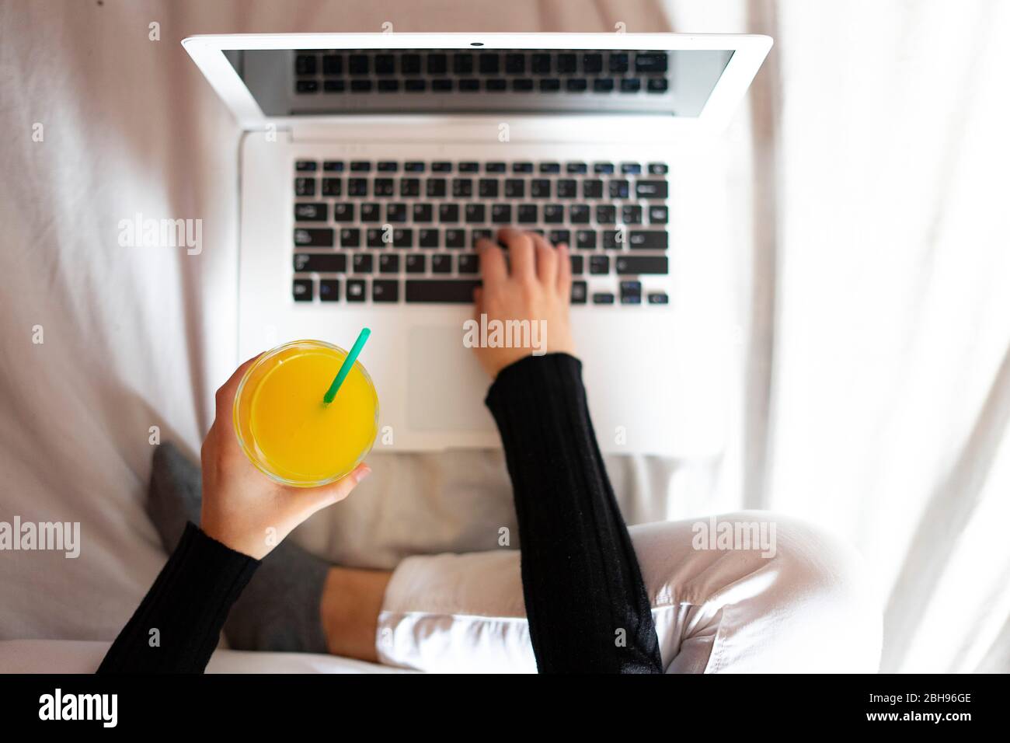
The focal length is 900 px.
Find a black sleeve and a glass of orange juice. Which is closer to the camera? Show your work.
Black sleeve: at (571, 527), depth ≈ 61.1 cm
Glass of orange juice: at (304, 414), depth ≈ 52.7 cm
Depths: 52.7 < 61.1
Answer: glass of orange juice
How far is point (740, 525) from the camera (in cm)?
62.3
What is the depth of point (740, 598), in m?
0.598
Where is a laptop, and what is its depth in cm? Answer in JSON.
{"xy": [457, 178], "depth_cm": 63.0}
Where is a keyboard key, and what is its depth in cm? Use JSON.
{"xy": [440, 290], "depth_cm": 63.5}
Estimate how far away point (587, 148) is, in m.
0.630
